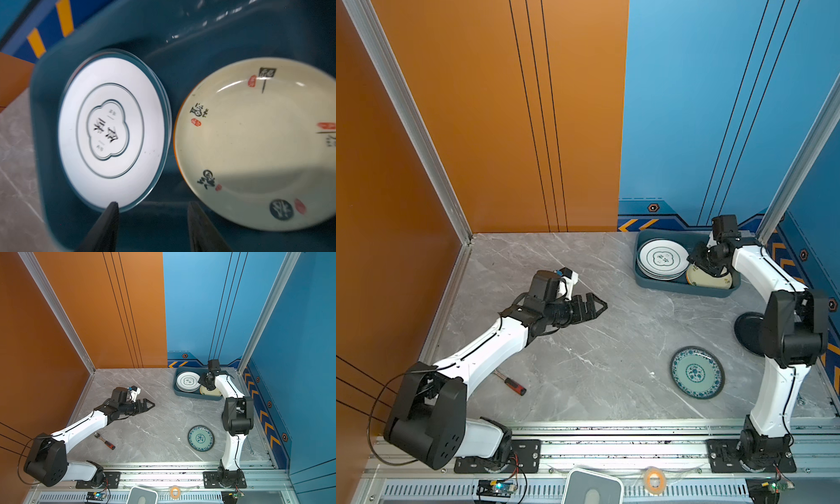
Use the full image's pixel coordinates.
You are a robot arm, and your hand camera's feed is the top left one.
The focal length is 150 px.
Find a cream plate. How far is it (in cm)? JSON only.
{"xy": [268, 145], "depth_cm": 15.1}
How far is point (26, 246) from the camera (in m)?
0.348
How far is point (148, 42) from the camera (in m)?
0.204
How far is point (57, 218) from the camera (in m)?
0.209
